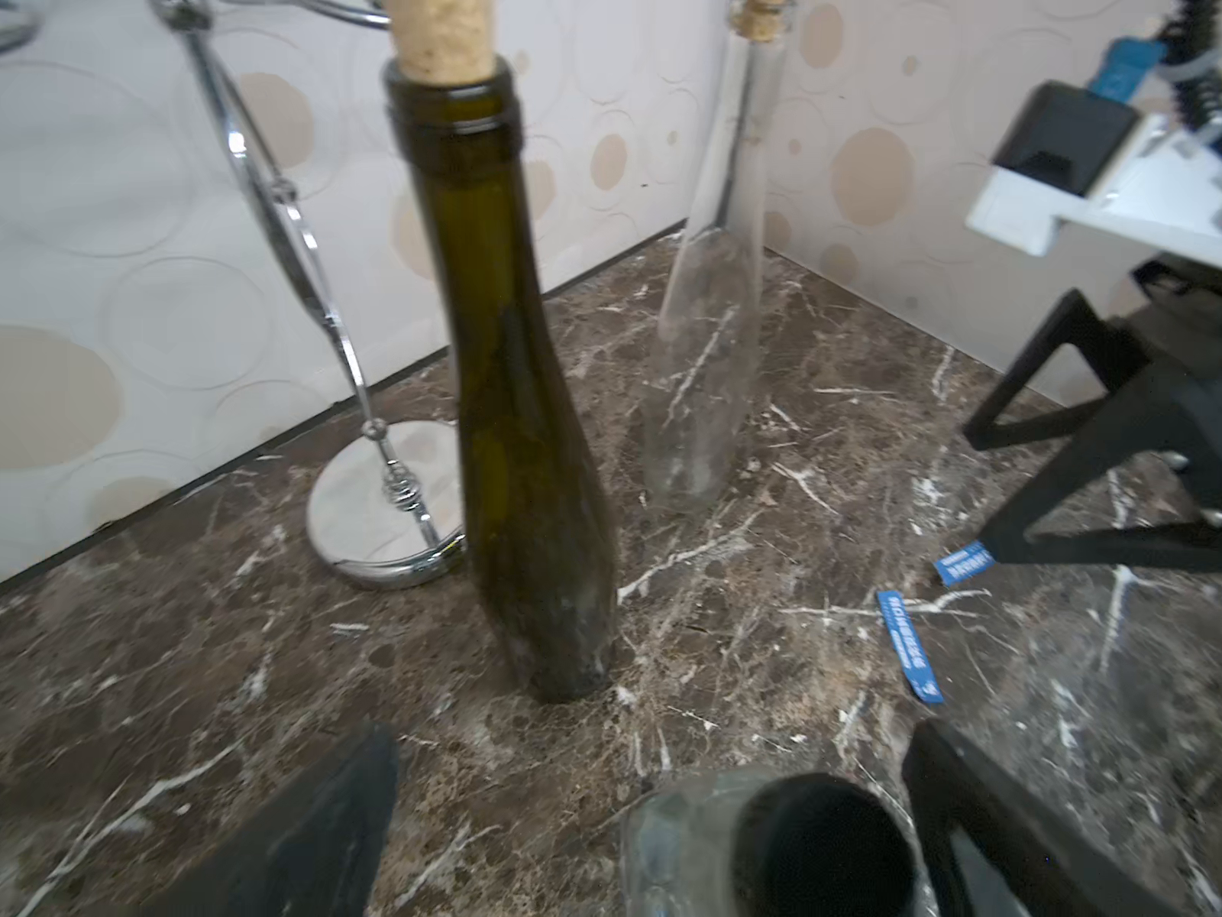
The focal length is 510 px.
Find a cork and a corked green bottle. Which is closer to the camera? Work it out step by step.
Cork: at (439, 30), depth ~ 9.7 cm
Corked green bottle: at (536, 520), depth ~ 20.0 cm
Depths: 9.7 < 20.0
Answer: cork
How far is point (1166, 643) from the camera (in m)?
0.395
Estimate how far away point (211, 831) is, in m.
0.292
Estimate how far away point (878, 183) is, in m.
0.635
